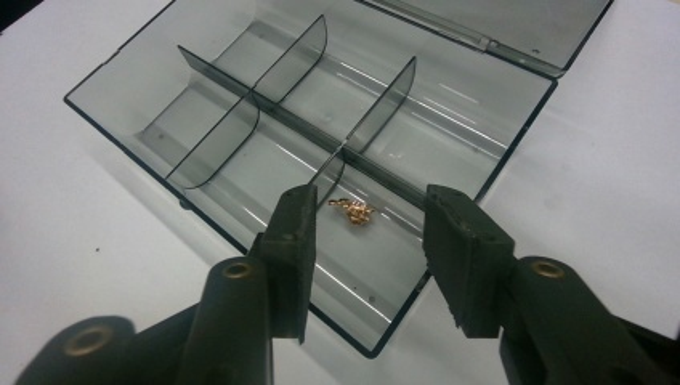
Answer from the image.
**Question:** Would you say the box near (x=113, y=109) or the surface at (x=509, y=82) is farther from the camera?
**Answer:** The box near (x=113, y=109)

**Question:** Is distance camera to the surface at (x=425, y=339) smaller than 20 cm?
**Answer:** Yes

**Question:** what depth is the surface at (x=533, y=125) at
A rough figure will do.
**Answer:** 17 cm

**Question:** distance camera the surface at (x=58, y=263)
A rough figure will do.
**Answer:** 18 cm

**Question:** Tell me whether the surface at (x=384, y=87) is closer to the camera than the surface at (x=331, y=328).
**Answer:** No

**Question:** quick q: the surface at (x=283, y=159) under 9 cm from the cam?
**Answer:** No

